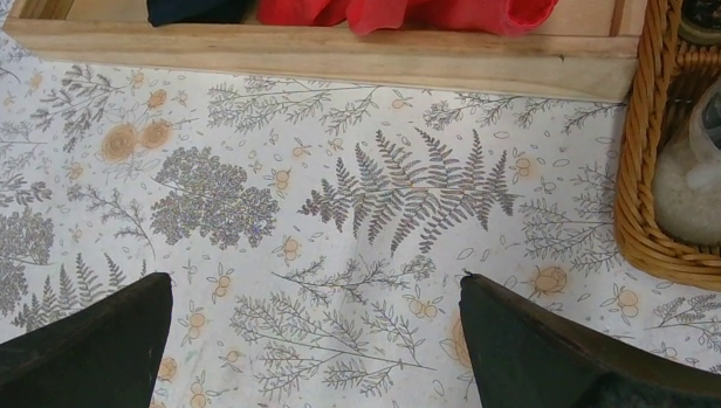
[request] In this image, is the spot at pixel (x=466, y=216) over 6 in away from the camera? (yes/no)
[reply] Yes.
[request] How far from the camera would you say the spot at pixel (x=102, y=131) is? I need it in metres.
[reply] 0.475 m.
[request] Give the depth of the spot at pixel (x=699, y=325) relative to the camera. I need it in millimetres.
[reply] 307 mm.
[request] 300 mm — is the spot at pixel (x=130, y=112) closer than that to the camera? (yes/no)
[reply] No.
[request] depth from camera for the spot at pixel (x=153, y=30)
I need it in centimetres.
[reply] 42.9 cm.
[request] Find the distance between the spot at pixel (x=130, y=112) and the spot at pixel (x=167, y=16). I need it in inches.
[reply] 4.2 in.
